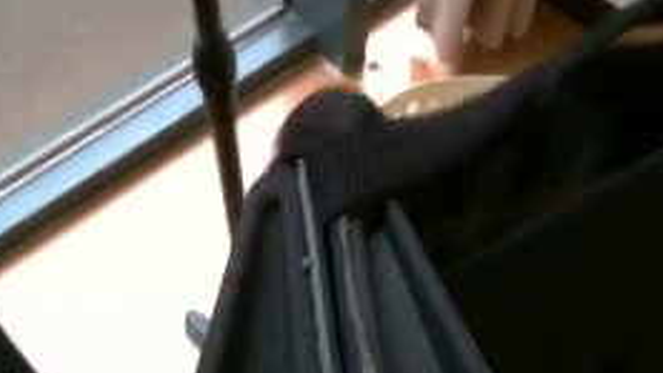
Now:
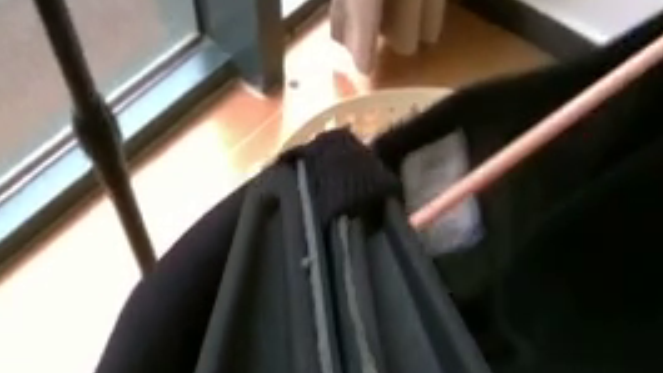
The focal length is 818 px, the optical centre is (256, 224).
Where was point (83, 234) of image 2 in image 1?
[156, 186]
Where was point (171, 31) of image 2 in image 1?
[256, 2]
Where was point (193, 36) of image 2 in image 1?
[278, 8]
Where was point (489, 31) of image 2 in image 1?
[571, 31]
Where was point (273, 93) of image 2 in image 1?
[352, 73]
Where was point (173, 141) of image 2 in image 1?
[248, 110]
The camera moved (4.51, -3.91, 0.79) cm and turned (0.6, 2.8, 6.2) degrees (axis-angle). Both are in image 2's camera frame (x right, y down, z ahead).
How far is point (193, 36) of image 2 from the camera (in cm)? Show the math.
Same point in image 1: (278, 8)
Lens distortion: small
With the camera's turn undone = (278, 8) rotated by (-0.6, -2.8, -6.2) degrees = (215, 18)
Parallax in x = 215 - 193 = 22 px
Pixels from centre = 215 - 256 = -41 px
Depth = (focal length × move right - pixels from centre × move ahead) / parallax = (818 × 4.51 - (-41) × 0.79) / 22 = (3689.18 - (-32.39)) / 22 = 3721.57 / 22 = 169.2 cm
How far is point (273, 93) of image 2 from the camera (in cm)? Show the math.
Same point in image 1: (352, 73)
Lens distortion: small
With the camera's turn undone = (352, 73) rotated by (-0.6, -2.8, -6.2) degrees = (295, 75)
Parallax in x = 295 - 273 = 22 px
Pixels from centre = 295 - 256 = 39 px
Depth = (focal length × move right - pixels from centre × move ahead) / parallax = (818 × 4.51 - 39 × 0.79) / 22 = (3689.18 - 30.81) / 22 = 3658.37 / 22 = 166.3 cm
